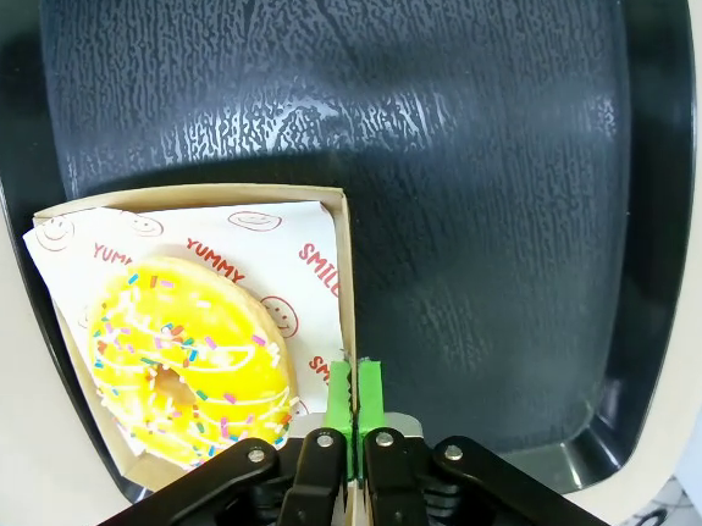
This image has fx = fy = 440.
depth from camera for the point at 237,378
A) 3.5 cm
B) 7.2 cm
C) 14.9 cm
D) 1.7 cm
C)
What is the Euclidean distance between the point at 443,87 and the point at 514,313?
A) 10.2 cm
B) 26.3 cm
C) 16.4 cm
A)
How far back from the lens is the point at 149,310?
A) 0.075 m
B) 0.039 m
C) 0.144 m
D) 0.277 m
C)
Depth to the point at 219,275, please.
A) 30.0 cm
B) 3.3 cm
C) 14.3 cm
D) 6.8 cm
C)
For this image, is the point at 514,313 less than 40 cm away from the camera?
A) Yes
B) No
A)
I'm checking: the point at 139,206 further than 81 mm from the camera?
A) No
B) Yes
B)
